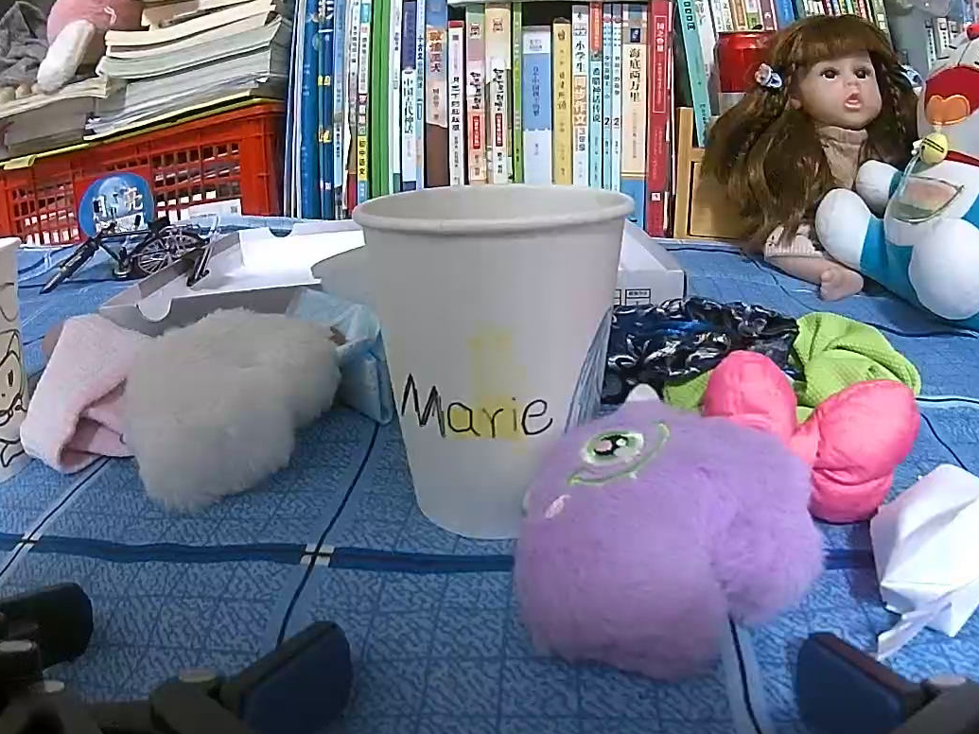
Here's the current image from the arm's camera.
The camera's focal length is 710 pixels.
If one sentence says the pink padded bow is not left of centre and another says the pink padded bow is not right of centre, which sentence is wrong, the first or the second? The second.
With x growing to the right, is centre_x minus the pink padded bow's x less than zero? Yes.
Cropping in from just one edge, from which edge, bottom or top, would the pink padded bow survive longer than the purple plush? Bottom.
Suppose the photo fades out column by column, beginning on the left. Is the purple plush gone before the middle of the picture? No.
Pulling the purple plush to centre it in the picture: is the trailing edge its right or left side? Right.
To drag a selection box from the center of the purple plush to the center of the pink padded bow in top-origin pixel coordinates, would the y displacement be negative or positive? Negative.
